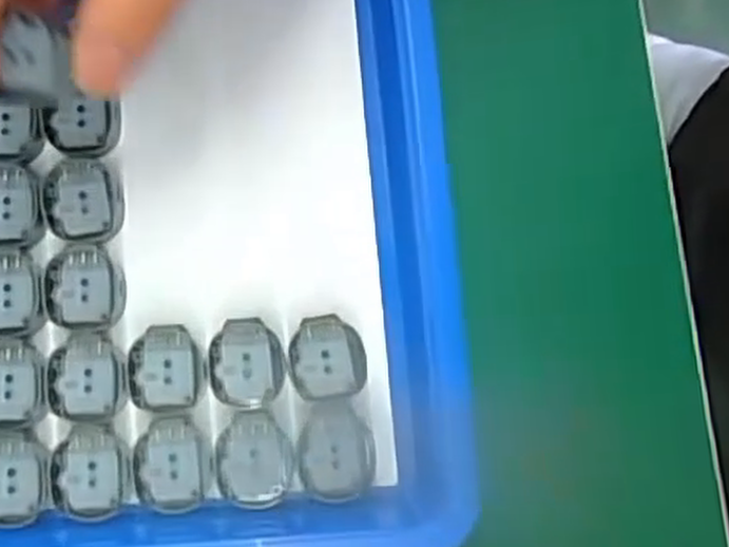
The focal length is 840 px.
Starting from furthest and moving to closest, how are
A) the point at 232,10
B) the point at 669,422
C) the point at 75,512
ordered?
the point at 669,422 > the point at 232,10 > the point at 75,512

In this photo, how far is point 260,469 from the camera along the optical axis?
0.269 metres

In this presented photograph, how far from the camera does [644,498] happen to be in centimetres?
32.8

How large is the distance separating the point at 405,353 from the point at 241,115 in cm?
10.3

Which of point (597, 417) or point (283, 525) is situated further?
point (597, 417)

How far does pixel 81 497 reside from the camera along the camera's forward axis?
0.860 feet

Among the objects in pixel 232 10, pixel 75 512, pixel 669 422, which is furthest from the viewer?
pixel 669 422

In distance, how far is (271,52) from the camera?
0.296 metres

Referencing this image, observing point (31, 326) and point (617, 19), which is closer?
point (31, 326)

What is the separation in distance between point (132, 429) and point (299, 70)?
0.453 ft

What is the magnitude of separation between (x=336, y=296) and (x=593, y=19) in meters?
0.161

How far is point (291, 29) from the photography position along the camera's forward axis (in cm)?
29.6

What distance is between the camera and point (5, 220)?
0.886ft

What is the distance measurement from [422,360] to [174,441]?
8.9 cm

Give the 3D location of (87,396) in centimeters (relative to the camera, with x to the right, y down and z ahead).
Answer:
(-9.0, 4.0, 26.7)

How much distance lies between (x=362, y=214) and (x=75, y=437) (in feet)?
0.410

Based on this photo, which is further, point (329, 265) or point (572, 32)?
point (572, 32)

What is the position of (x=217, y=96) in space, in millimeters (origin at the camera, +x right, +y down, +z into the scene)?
(-53, -63, 293)

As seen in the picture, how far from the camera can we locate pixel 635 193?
35.4cm

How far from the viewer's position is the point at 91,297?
0.271 m

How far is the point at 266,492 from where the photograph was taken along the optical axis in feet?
0.882

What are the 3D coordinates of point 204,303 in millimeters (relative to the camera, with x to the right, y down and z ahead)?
(-56, 10, 286)
